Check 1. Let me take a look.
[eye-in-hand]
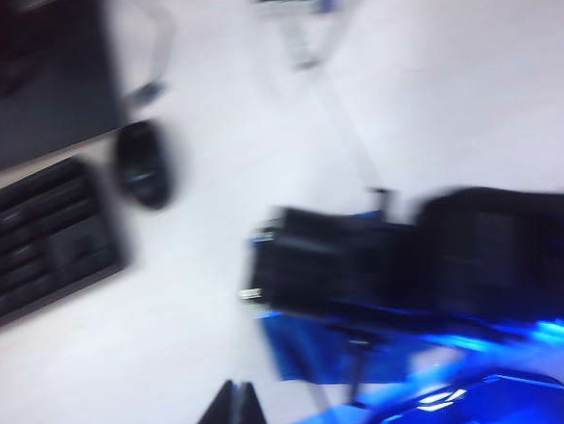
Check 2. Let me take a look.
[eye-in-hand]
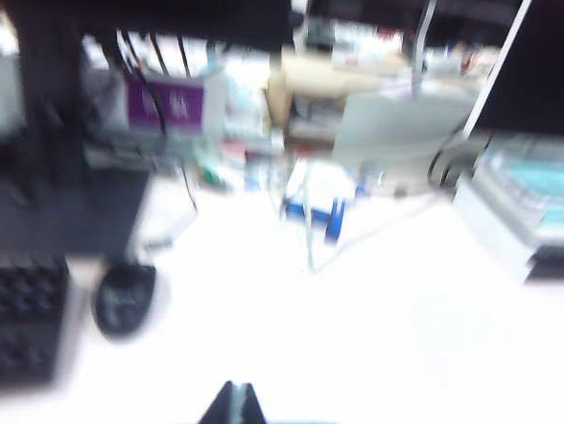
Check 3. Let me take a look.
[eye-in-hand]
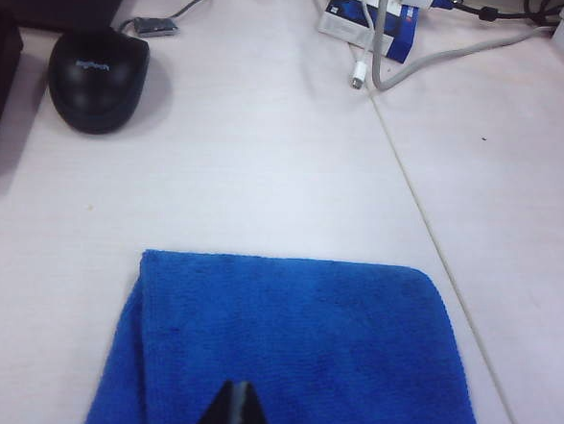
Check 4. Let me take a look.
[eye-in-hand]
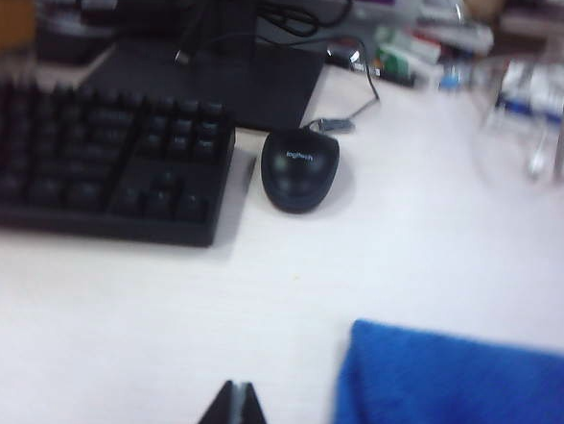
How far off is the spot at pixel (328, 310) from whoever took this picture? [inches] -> 10.3 in.
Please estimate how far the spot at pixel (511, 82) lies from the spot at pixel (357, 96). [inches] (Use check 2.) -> 9.3 in.
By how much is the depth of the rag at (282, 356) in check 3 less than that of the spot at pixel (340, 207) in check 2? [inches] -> 19.0 in.
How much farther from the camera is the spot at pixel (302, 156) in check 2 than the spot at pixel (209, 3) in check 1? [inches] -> 9.8 in.
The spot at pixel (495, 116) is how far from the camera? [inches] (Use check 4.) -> 18.4 in.
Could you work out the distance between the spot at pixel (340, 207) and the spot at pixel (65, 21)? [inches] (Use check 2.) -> 17.2 in.
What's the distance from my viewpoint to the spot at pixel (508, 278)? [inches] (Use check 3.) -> 11.6 in.
